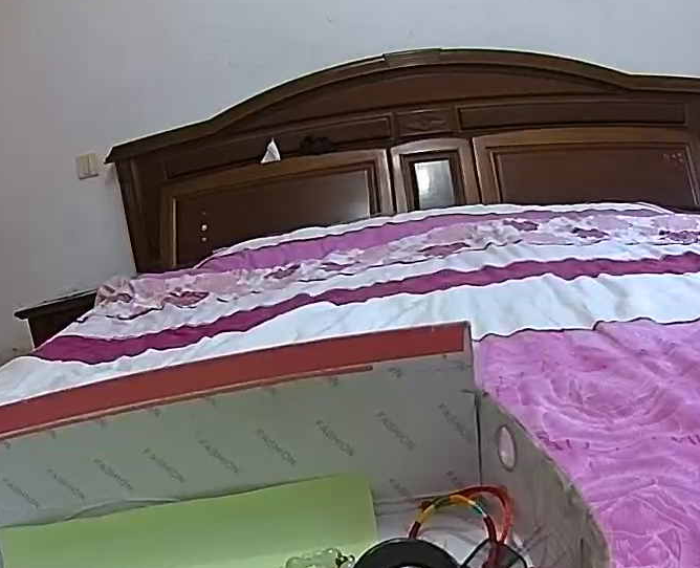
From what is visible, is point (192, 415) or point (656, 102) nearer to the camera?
point (192, 415)

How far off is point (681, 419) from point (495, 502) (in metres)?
0.13

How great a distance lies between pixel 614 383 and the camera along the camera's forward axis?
381mm

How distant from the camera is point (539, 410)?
1.177 ft

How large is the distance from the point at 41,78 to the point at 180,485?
2.30 metres

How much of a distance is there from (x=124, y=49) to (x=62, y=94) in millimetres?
278

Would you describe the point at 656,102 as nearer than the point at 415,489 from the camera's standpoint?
No

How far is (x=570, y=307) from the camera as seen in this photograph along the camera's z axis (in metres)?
0.66

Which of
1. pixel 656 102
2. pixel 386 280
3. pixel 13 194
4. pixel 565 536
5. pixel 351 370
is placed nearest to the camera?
pixel 565 536

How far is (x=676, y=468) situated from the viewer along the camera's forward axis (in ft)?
0.84

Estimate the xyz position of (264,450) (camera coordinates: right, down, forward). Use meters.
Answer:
(-0.037, 0.071, 0.271)

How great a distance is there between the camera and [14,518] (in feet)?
0.90

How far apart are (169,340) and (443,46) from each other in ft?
4.77

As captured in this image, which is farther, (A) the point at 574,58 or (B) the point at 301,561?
(A) the point at 574,58

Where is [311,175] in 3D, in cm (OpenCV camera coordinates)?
(-11.8, -34.3, 199.3)

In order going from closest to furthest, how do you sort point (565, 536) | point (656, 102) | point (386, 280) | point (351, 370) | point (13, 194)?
point (565, 536), point (351, 370), point (386, 280), point (656, 102), point (13, 194)

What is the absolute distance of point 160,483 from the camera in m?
0.27

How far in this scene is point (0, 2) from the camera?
2081 millimetres

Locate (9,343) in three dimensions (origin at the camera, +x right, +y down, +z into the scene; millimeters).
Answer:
(-1334, 160, 2283)

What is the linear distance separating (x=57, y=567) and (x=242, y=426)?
0.386 feet

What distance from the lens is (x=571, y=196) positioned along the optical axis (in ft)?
6.14

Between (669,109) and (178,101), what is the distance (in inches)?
62.90

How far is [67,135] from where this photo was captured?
7.028 feet
